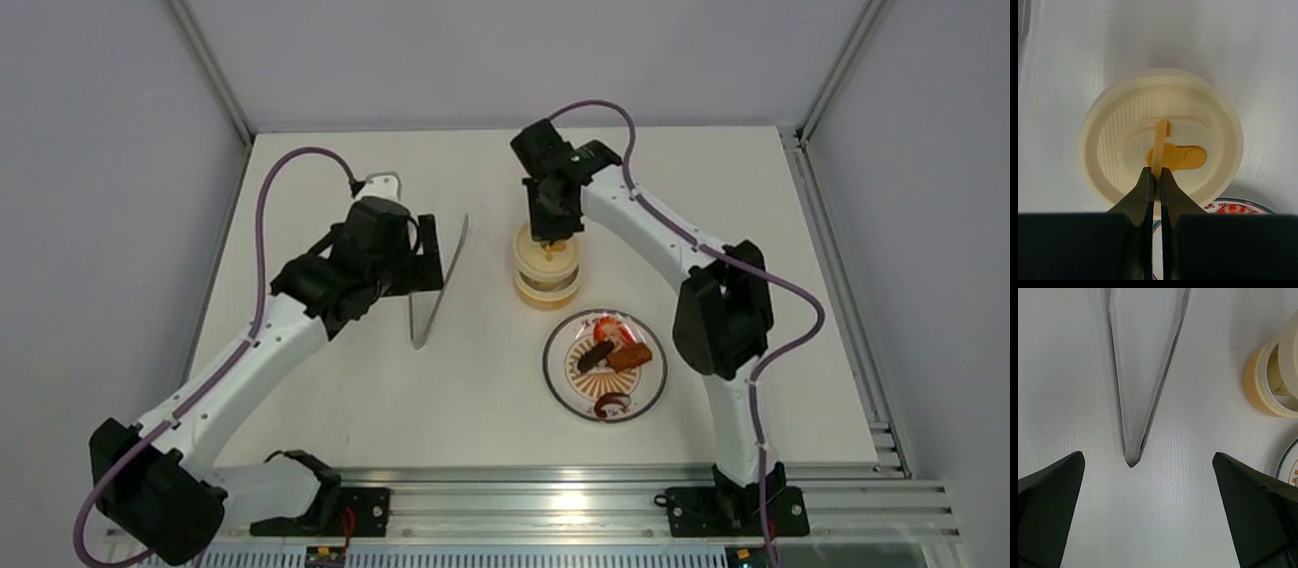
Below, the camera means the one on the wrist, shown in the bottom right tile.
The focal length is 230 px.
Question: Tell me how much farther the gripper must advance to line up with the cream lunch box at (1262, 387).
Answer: around 15.4 cm

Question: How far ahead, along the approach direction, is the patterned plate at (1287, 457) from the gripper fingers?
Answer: around 11.1 cm

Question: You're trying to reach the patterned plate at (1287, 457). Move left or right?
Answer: right

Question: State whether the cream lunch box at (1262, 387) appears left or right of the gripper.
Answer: right

